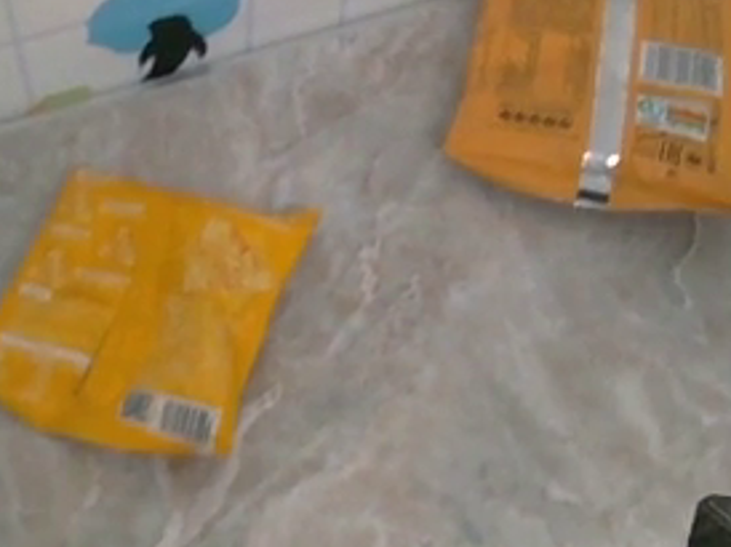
- Horizontally in the photo, is the path from the yellow packet @ 140,313 to the larger orange packet @ 604,73 to the right or to the left?
= right
- Hey, can you tell me if the yellow packet @ 140,313 is narrower than 9.2 cm? Return a boolean.
= False
- Measured from the larger orange packet @ 604,73, is the yellow packet @ 140,313 up or down in the camera frame?
= down
